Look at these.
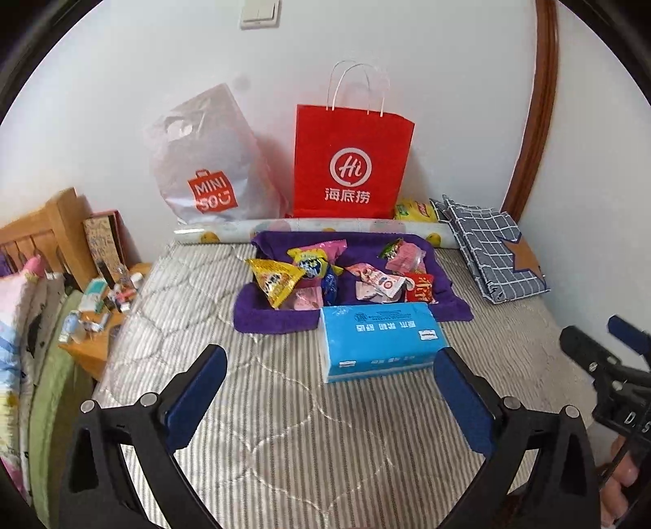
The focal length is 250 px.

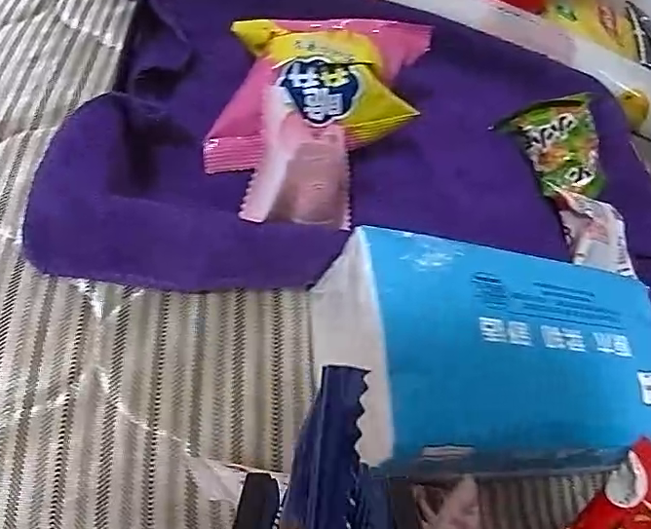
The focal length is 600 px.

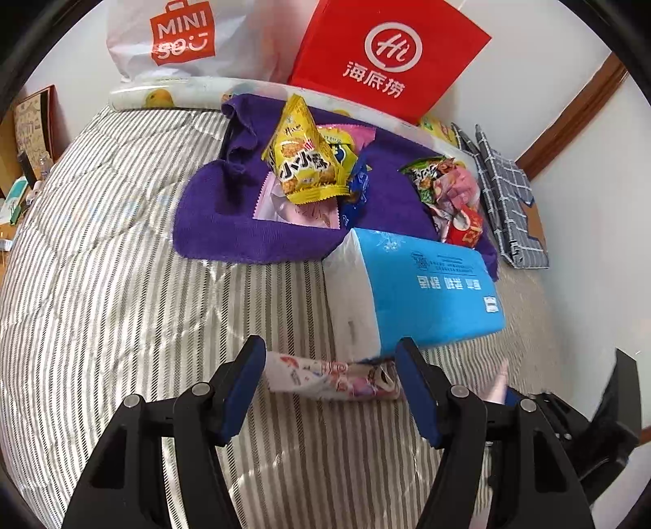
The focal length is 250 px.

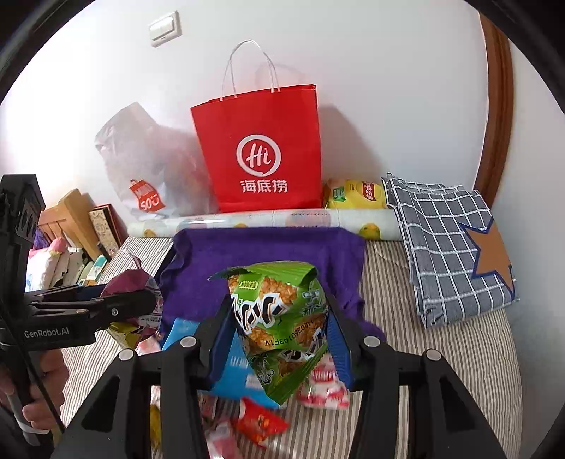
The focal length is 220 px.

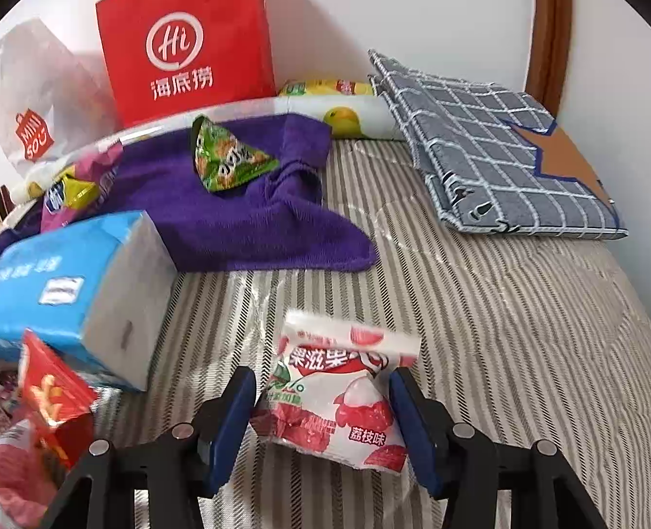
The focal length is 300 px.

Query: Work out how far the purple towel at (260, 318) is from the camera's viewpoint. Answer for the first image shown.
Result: about 13.1 in
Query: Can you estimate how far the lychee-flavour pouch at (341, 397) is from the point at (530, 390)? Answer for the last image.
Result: about 4.3 in
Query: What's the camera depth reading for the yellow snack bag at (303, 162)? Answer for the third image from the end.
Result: about 6.2 in
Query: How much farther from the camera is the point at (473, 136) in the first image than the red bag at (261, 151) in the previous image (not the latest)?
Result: 6.7 in
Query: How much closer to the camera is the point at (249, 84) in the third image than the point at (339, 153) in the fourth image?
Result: 9.0 in
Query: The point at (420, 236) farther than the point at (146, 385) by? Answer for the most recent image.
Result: about 3.3 in
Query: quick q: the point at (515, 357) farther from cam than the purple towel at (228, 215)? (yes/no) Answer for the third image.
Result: yes
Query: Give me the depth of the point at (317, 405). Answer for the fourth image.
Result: about 7.9 in
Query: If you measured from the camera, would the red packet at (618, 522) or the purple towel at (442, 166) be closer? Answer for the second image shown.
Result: the red packet
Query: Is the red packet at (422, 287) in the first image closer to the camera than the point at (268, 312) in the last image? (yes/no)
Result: no
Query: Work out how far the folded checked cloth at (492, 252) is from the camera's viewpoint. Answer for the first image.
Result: about 20.2 in
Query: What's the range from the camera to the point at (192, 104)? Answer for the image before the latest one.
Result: about 16.3 in
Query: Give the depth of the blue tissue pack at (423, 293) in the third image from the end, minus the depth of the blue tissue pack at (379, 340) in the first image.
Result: -5.0 in
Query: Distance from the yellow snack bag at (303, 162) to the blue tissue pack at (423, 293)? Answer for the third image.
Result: about 4.7 in
